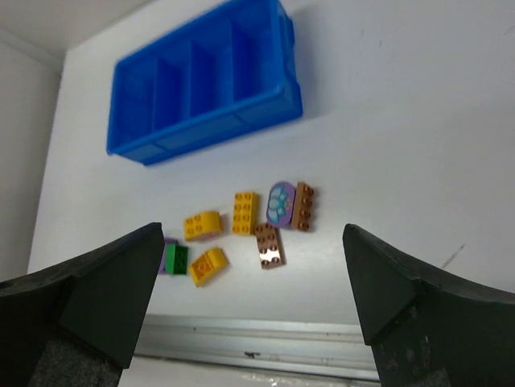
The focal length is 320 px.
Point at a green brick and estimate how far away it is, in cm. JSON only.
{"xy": [175, 261], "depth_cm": 50.1}
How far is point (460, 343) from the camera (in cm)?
6.1
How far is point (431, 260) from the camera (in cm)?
35.2
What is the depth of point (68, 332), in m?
0.079
